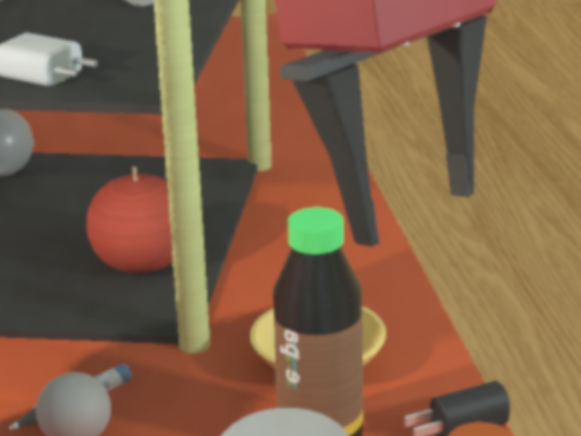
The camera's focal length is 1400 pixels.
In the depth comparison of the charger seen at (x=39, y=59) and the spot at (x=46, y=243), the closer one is the charger seen at (x=39, y=59).
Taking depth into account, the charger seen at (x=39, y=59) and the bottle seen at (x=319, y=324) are 25.6 centimeters apart.
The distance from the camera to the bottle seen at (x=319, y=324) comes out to 77.2 centimeters.
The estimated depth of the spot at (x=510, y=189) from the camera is 263.9 centimeters.
